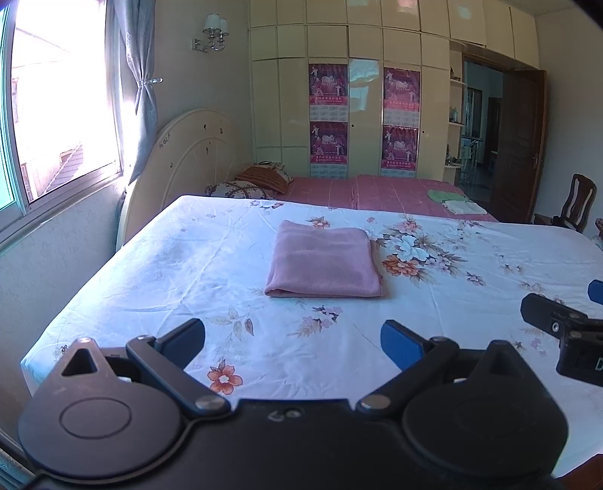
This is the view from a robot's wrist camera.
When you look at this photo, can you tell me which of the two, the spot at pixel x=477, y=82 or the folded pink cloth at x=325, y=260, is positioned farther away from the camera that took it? the spot at pixel x=477, y=82
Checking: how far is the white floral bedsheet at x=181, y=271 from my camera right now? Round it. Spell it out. sixty-three centimetres
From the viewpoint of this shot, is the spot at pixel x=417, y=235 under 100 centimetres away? yes
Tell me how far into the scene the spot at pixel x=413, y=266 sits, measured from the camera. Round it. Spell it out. sixty-five centimetres
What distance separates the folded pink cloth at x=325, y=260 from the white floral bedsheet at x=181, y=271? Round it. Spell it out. thirty-four centimetres
